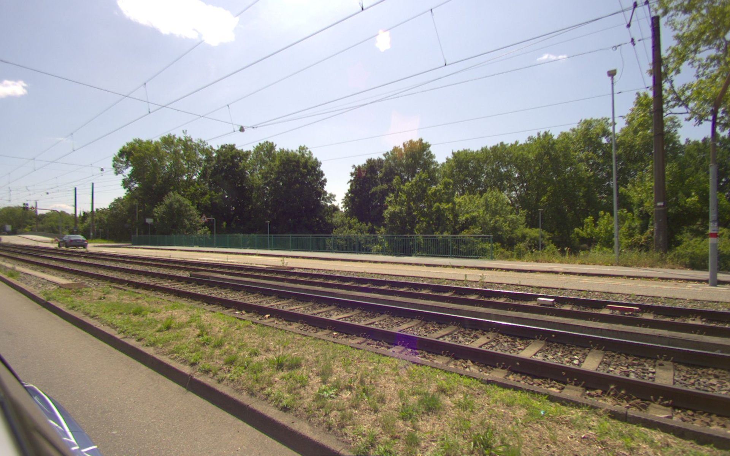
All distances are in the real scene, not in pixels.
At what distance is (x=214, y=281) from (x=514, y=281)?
29.9 ft

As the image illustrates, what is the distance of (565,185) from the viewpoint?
211ft

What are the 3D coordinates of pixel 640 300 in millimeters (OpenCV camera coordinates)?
(5920, 1497, 7986)

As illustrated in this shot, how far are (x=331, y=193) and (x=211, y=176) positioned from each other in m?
20.7

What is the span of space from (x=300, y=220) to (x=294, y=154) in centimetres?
1068

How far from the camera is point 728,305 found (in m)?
7.18

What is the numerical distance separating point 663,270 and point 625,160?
66630 mm

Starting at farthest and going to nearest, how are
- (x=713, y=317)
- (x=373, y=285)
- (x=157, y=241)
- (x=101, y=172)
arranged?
(x=157, y=241) > (x=101, y=172) > (x=373, y=285) > (x=713, y=317)

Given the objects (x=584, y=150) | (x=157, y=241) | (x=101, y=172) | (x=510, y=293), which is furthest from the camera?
(x=584, y=150)

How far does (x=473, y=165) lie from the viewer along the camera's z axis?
218 ft

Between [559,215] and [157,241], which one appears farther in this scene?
[559,215]

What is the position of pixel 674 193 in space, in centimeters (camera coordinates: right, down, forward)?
(1457, -150, 1755)

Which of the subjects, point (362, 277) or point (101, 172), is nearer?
point (362, 277)

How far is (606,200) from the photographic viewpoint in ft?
209

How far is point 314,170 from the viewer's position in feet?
194

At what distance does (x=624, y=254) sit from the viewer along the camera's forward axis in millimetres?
17113

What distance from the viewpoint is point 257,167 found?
6996 cm

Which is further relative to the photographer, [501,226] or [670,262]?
[501,226]

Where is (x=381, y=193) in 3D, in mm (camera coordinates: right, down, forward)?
(3747, -5414, 63439)

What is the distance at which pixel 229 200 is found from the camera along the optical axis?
62726 mm

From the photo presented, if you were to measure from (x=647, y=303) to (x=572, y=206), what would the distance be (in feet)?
233

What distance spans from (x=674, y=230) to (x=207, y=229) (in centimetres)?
4756

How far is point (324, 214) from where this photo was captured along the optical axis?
60787 millimetres
